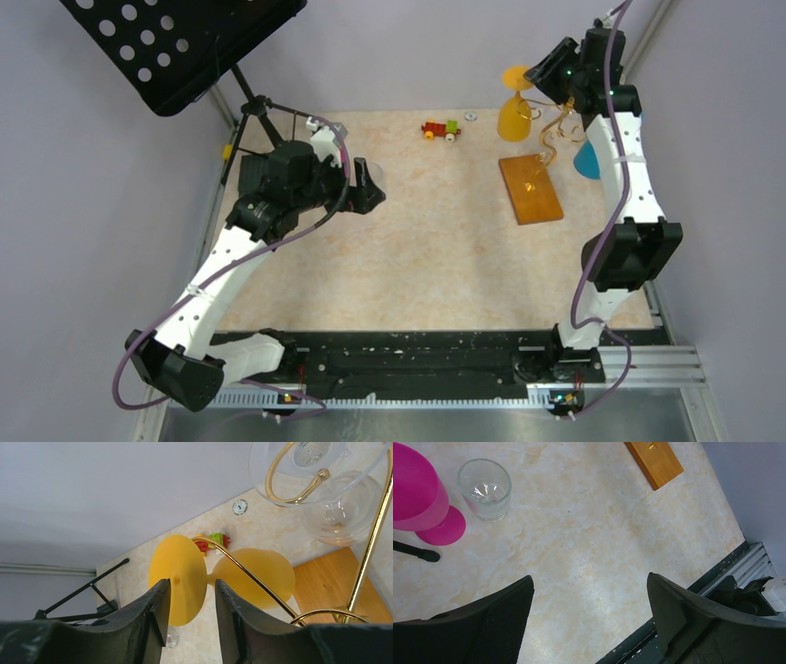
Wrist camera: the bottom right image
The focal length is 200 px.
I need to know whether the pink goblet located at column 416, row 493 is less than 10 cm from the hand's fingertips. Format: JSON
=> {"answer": false}
